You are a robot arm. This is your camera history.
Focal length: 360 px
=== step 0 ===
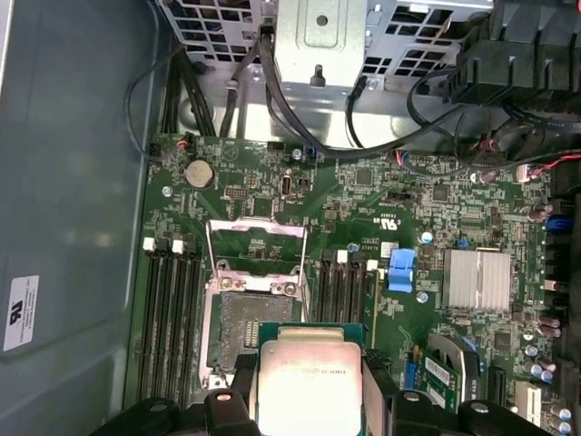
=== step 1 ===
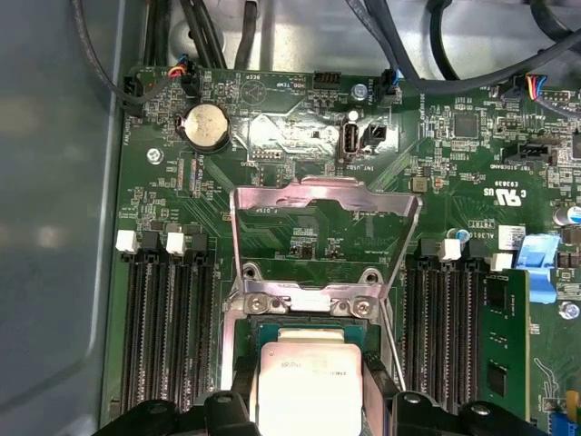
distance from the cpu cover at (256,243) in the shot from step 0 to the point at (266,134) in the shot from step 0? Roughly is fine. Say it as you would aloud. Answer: three inches
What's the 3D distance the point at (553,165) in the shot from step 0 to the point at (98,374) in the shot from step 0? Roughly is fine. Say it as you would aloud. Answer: fourteen inches
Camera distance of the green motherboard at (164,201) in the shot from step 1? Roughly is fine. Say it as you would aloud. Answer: seven inches
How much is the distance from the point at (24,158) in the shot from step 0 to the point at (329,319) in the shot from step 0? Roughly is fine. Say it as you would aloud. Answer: eight inches
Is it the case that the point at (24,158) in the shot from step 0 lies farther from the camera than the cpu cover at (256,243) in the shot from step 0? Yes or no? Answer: no
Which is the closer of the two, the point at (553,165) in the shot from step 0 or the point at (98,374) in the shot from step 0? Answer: the point at (98,374) in the shot from step 0
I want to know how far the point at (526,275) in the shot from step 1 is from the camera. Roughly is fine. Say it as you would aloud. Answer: five inches
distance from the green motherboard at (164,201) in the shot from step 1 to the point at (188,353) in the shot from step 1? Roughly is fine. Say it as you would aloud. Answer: three inches
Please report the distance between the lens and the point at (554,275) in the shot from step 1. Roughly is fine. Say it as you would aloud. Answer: seven inches
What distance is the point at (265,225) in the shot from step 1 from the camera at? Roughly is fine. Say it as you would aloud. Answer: seven inches
